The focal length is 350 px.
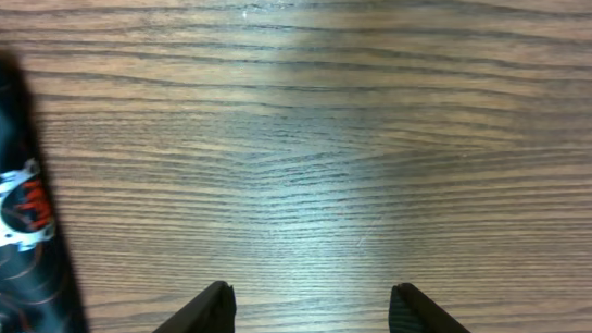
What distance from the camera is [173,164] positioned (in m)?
0.16

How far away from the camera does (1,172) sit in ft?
0.51

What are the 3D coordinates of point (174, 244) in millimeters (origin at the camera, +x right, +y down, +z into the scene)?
(-63, 40, 185)

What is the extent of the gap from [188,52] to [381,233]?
0.380 ft

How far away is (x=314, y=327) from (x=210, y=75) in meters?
0.15

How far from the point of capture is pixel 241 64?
136 millimetres

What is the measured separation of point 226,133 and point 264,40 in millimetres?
42

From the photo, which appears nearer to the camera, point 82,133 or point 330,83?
point 330,83

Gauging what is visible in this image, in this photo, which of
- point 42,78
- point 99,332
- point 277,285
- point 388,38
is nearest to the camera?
point 388,38

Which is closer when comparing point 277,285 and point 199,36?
point 199,36

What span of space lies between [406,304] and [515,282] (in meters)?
0.13

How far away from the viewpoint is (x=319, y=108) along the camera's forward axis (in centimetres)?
14.2

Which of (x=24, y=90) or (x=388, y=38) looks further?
(x=24, y=90)

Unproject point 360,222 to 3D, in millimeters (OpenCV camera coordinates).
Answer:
(31, 27, 166)

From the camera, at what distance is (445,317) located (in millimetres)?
69

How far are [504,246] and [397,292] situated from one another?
0.11 m

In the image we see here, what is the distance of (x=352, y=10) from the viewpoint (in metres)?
0.12

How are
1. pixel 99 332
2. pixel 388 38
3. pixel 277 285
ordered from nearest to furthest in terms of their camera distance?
pixel 388 38
pixel 277 285
pixel 99 332

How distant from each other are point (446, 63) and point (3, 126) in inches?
6.95

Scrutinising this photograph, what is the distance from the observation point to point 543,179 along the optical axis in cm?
14.6

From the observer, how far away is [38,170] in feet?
0.55

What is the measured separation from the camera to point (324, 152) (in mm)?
151

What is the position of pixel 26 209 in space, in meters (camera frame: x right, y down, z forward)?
(-0.124, 0.020, 0.166)
